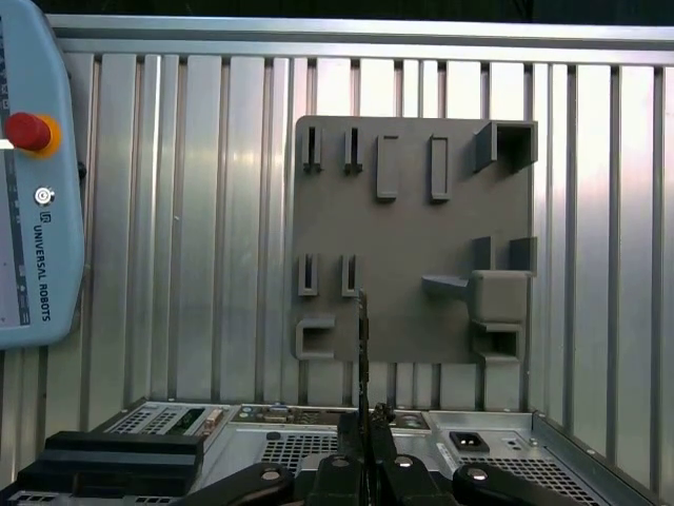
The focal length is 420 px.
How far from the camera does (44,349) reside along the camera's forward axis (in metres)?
0.37

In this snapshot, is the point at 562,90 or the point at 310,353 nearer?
the point at 310,353

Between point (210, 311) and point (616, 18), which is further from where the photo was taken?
point (616, 18)

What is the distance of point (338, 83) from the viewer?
0.38 meters

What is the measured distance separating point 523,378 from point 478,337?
0.06 metres

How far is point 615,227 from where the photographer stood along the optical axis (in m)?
0.37

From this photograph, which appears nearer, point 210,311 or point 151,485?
point 151,485

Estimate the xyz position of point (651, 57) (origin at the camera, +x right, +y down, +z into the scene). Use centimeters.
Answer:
(28.7, -18.3, 37.6)

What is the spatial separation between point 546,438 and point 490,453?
0.06 meters

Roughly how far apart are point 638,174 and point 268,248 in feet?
1.12

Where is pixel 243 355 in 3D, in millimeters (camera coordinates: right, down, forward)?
(-81, 86, 370)

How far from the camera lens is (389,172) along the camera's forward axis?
36.0cm

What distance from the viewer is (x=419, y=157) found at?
36.9 cm

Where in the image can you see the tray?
[410,232]

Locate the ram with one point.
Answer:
(363, 331)

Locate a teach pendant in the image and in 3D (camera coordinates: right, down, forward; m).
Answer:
(31, 178), at (-0.249, -0.065, 0.338)

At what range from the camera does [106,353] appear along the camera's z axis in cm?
37.1

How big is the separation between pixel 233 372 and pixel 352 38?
32.0 centimetres

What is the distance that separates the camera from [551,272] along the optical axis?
0.37m

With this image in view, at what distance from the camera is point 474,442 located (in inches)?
13.18
